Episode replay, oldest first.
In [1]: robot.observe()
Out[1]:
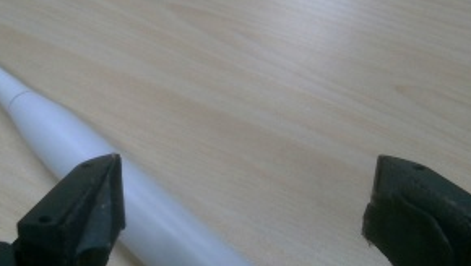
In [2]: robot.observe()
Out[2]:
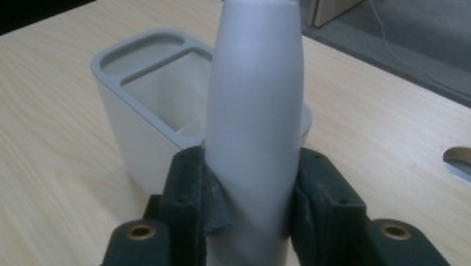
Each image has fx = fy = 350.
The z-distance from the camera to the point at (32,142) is 33.8cm.
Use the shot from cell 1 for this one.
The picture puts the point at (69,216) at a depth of 6.3cm.
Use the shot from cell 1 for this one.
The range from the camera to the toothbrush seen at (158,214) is 13.2cm.
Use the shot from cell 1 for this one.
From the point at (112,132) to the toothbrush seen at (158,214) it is 6.2cm.
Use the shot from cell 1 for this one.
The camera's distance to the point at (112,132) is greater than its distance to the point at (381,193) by 8.3cm.
